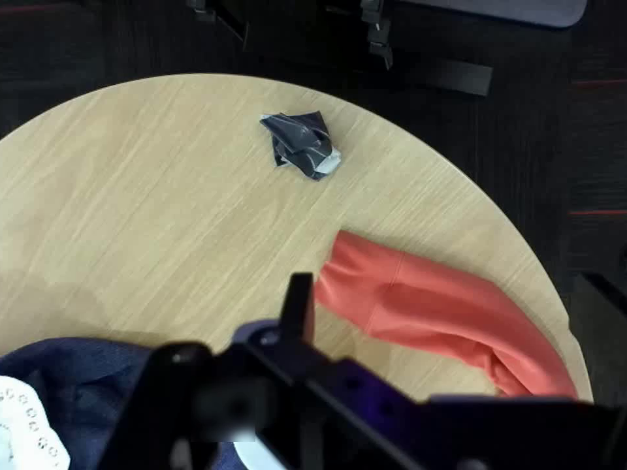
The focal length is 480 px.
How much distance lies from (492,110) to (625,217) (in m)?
0.444

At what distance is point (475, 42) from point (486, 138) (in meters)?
0.245

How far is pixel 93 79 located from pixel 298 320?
56.96 inches

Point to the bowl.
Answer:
(260, 455)

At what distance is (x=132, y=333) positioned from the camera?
0.612m

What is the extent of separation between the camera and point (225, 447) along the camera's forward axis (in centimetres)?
57.7

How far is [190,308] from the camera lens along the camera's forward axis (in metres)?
0.596

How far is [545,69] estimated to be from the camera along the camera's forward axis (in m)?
1.178

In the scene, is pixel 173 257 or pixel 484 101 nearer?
pixel 173 257

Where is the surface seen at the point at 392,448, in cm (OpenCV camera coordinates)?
(1.2, 3.3, 7.4)

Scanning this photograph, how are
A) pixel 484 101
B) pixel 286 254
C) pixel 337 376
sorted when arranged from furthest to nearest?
1. pixel 484 101
2. pixel 286 254
3. pixel 337 376

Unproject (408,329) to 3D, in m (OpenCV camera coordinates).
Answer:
(0.107, 0.106, 0.531)

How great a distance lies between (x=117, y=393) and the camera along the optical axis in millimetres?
597

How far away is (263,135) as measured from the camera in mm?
556

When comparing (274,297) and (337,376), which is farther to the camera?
(274,297)

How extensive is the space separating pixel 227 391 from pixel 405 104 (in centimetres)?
122.3

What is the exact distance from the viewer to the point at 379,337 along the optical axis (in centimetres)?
54.5

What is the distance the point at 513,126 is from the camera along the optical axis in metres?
1.205
